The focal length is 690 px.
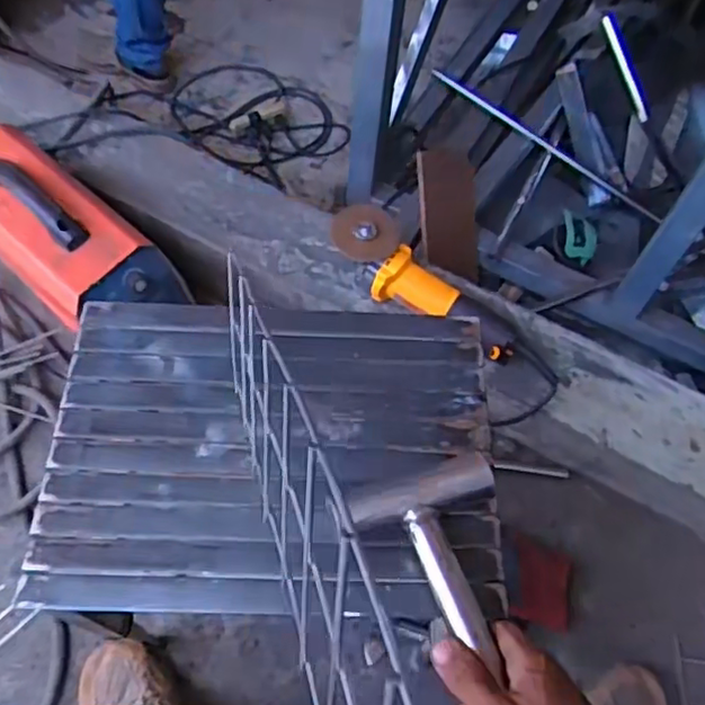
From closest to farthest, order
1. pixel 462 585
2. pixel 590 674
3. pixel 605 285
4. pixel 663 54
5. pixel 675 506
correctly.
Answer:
pixel 462 585 < pixel 590 674 < pixel 675 506 < pixel 605 285 < pixel 663 54

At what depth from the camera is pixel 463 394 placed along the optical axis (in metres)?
0.582

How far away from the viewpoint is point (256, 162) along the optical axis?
1597 mm

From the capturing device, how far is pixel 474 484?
19.95 inches

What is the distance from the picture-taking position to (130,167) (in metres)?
1.085

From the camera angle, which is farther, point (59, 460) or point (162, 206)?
point (162, 206)

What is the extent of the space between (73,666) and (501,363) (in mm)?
644

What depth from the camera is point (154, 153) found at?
1.100 m

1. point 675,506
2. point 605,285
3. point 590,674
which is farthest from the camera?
point 605,285

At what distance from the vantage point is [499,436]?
3.205 feet

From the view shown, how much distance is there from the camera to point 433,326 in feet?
2.030

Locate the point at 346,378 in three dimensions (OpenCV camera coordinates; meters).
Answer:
(-0.005, 0.022, 0.591)

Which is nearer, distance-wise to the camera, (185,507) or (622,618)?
(185,507)

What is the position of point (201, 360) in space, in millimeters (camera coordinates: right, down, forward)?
(-127, 7, 584)

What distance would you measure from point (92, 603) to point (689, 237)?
0.937 m

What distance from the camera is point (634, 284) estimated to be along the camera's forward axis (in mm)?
1190

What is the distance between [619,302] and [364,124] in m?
0.544

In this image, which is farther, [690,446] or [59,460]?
[690,446]

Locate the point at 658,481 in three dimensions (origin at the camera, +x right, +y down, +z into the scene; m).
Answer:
(0.384, 0.162, 0.874)

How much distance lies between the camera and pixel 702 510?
33.90 inches

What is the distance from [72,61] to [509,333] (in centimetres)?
149.1

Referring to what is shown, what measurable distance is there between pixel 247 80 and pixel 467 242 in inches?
33.65

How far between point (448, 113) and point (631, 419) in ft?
2.979
